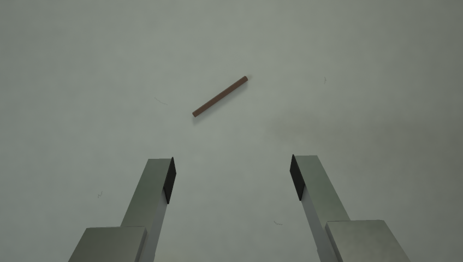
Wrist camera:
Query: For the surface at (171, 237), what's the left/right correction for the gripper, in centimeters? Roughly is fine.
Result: 5 cm left, more or less.
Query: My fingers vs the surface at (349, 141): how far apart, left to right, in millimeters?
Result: Roughly 100 mm right for the surface at (349, 141).
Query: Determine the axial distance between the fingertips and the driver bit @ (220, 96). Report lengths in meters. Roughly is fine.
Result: 0.08 m more.
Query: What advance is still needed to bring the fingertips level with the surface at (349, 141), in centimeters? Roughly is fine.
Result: Approx. 5 cm.
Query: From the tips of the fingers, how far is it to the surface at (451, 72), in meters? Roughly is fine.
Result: 0.21 m away.
